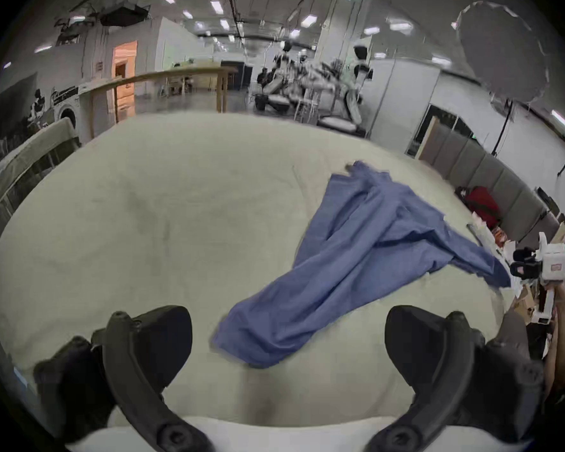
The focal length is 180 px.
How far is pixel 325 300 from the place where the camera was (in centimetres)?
18.6

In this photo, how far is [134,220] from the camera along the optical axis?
214 mm

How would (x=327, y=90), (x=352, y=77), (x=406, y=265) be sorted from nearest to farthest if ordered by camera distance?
(x=406, y=265)
(x=352, y=77)
(x=327, y=90)

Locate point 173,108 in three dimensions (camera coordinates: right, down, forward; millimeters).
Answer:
(-2488, -2614, 3044)

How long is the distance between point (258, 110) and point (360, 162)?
351.3 cm

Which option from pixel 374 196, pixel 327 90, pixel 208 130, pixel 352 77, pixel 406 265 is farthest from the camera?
pixel 327 90

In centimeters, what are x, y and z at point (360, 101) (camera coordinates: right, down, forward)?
(110.7, -179.6, 204.9)

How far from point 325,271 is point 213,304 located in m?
0.130

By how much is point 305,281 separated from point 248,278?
2.49 inches

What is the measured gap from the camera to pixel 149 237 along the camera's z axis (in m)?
0.203

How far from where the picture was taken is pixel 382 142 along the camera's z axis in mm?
2736

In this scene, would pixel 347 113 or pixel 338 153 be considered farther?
pixel 347 113

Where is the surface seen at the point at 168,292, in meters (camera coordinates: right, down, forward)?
(-0.120, 0.071, 0.160)

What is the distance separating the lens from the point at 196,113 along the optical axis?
74.6 centimetres

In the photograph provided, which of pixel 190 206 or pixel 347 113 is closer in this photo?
pixel 190 206

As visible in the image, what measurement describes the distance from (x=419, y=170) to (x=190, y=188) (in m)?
1.100

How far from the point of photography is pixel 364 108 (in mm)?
3007

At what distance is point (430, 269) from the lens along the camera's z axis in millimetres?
250

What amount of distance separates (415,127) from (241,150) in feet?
9.621

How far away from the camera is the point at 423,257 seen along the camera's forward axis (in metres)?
0.255

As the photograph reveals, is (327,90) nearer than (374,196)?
No

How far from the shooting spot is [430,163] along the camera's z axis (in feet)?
3.174

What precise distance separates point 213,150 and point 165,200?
23.1cm
